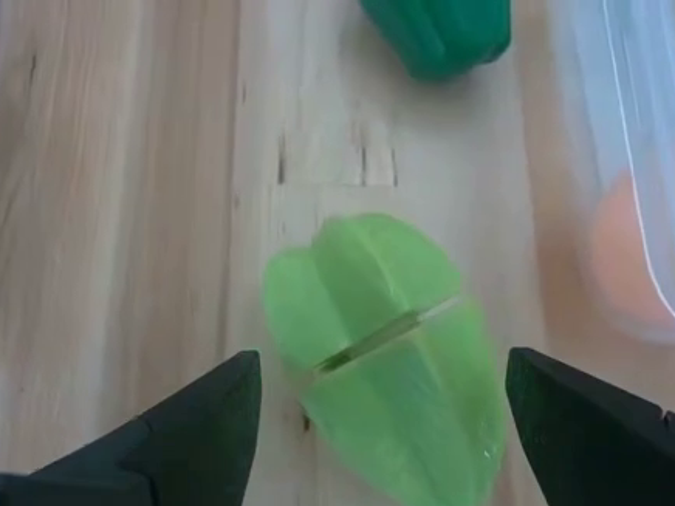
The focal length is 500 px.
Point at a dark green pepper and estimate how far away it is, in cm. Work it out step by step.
Pixel: (448, 36)
Edges: (387, 40), (510, 40)
Apparent size = 510 - 387 = 123 px
Real size: about 3.7 cm
Distance = focal length * real size / apparent size = 500 * 3.7 / 123 = 15.0 cm
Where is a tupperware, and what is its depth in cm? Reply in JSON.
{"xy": [647, 92], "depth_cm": 9.9}
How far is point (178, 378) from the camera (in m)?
0.144
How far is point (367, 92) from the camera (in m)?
0.172
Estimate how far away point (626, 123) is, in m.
0.174
